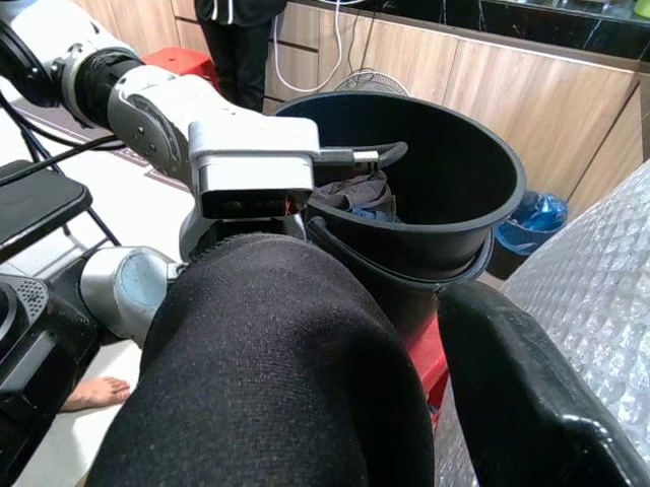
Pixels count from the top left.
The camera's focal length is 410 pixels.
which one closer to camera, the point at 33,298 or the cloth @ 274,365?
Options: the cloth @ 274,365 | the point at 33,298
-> the cloth @ 274,365
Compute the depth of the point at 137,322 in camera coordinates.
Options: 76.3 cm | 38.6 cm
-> 38.6 cm
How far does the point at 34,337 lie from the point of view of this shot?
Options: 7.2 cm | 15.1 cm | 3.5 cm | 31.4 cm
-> 31.4 cm
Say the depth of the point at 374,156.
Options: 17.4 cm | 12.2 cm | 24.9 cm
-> 17.4 cm
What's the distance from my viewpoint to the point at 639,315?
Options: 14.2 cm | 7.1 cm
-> 14.2 cm
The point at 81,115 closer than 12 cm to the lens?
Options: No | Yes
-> No
